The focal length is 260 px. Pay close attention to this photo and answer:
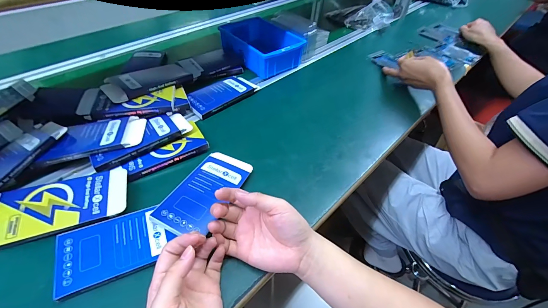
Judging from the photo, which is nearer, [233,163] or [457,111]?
[233,163]

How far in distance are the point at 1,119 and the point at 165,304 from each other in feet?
1.52

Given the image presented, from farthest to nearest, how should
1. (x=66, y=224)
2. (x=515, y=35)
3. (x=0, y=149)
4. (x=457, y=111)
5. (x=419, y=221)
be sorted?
(x=515, y=35) > (x=419, y=221) > (x=457, y=111) > (x=0, y=149) > (x=66, y=224)

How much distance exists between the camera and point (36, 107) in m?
0.46

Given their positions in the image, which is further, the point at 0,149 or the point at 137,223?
the point at 0,149

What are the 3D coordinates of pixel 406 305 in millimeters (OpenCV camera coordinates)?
(151, 171, 293)

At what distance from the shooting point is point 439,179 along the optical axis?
0.74m

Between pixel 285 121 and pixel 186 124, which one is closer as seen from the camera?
pixel 186 124

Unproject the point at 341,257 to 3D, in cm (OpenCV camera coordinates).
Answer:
(8.2, 12.6, 31.6)

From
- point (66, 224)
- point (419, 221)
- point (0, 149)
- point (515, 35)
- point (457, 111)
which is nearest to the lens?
point (66, 224)

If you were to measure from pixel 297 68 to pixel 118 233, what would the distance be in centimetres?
52.5

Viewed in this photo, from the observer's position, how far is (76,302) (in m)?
0.29

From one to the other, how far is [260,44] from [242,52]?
13.6cm

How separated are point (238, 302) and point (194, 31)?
742 millimetres

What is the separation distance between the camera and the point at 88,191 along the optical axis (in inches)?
13.99

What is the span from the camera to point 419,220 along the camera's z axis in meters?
0.62

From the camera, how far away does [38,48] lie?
0.75 m

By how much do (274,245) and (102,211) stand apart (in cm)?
23.0

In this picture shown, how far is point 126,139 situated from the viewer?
15.71 inches

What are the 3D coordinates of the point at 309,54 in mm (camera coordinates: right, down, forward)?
(92, -256, 665)

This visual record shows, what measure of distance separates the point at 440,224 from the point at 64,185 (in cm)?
72.2

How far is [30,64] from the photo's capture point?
73.5cm

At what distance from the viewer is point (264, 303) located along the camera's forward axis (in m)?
0.47
